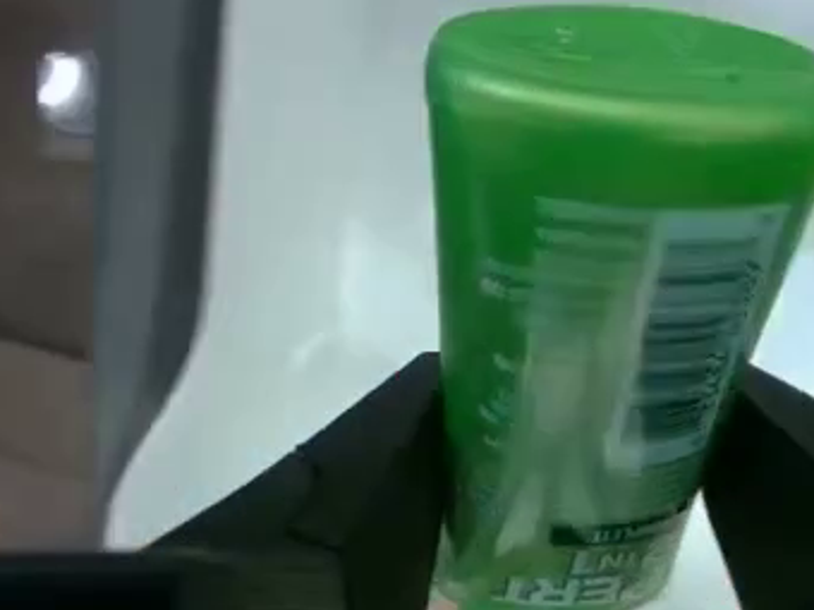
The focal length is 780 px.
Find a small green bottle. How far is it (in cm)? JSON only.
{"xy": [623, 290], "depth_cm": 6.6}
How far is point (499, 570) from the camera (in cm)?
8.9
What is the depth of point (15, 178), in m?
0.200
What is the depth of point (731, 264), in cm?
6.5
